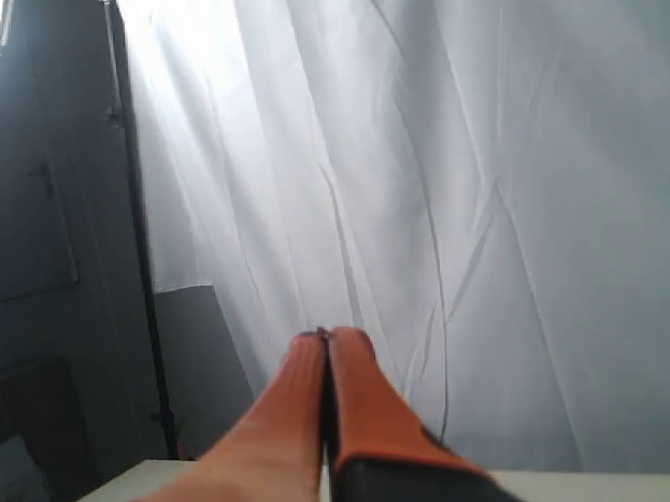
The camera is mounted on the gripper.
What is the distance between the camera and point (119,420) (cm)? 174.2 cm
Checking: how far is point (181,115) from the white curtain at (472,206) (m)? 0.627 m
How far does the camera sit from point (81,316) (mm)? 1728 mm
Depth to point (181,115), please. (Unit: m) 1.074 m
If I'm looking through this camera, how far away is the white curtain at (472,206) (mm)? 797 mm
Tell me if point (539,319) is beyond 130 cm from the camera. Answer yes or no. no
